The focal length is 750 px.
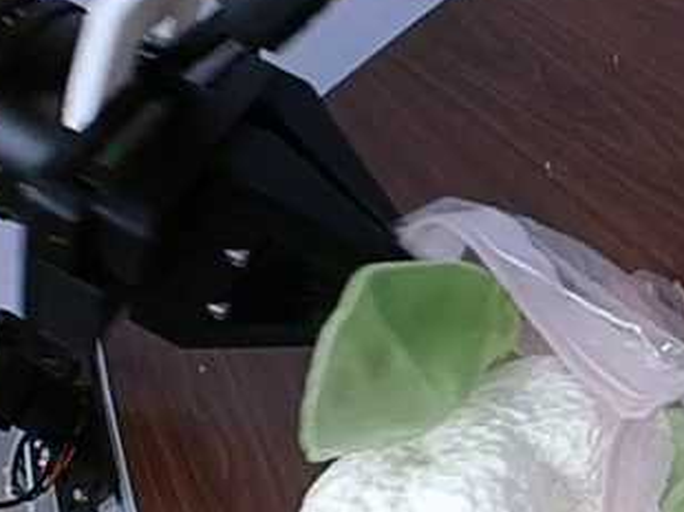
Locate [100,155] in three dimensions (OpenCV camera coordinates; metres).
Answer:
(-0.050, -0.020, 0.150)

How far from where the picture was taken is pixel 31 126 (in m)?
0.168

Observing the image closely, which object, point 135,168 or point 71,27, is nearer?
point 135,168

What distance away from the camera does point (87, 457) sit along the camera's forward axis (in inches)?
24.02

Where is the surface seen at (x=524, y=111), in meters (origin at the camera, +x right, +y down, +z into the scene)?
(0.141, -0.113, 0.563)

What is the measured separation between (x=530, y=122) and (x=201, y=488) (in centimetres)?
37.1

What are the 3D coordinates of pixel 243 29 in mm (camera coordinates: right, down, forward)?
(-20, -43, 139)

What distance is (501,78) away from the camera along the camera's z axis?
602 mm

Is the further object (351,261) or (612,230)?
(612,230)

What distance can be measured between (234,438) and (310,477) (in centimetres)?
8.3

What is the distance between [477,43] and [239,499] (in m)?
0.434

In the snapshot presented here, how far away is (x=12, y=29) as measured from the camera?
0.573ft

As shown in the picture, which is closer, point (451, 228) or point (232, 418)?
point (451, 228)

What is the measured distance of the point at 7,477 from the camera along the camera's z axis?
2.221 feet

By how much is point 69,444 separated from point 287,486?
0.802 ft

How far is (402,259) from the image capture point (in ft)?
0.593

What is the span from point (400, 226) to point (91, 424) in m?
0.527

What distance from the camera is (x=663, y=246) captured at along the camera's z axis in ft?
1.407

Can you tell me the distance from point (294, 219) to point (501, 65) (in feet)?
1.607

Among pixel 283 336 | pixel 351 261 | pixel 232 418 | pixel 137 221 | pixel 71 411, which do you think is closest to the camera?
pixel 137 221

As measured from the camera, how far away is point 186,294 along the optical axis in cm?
18.6

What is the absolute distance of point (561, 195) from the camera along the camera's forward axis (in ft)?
1.630

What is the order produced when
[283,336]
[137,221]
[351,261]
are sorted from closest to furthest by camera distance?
[137,221]
[351,261]
[283,336]
